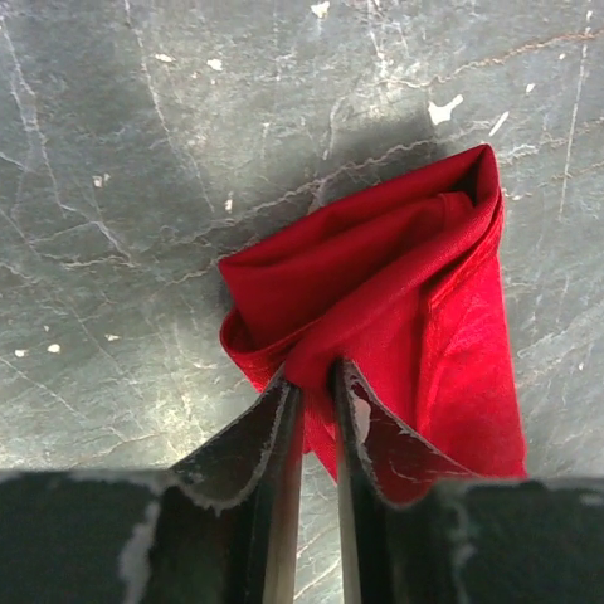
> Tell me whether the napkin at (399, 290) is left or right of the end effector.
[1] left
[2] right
[2]
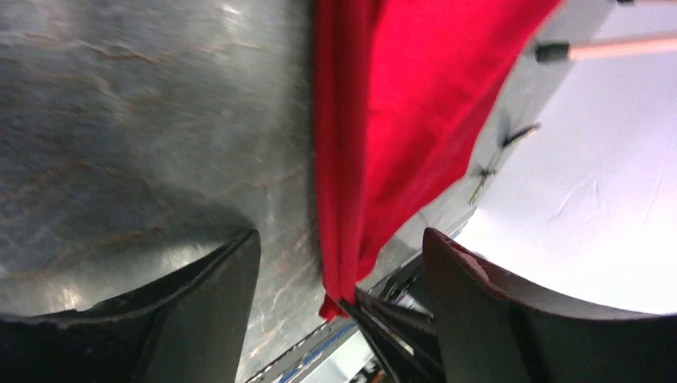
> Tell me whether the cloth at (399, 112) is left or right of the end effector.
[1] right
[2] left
[1]
